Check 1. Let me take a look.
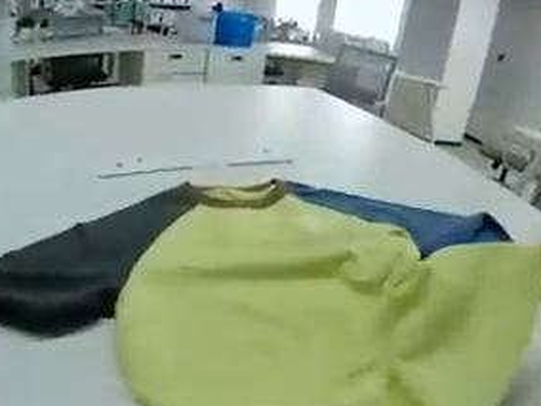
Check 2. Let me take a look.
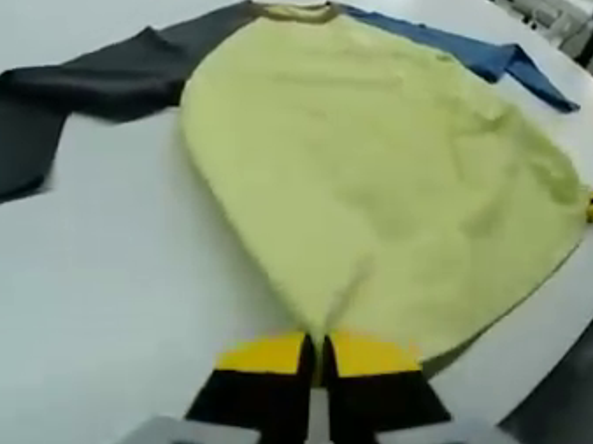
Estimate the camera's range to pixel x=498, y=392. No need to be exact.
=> roughly 0.2 m
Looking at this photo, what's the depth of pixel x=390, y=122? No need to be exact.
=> roughly 0.3 m
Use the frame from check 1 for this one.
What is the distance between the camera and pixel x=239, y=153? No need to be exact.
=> roughly 0.6 m
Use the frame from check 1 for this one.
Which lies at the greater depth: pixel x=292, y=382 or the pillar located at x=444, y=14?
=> the pillar located at x=444, y=14
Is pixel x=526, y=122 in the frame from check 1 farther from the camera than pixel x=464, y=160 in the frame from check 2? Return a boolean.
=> true
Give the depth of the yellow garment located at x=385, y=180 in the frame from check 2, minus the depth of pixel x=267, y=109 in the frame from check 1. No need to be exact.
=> -0.7 m
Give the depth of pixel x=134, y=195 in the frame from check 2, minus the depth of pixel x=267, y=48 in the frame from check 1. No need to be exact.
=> -2.7 m
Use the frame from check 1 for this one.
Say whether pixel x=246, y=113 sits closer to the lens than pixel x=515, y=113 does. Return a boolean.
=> true
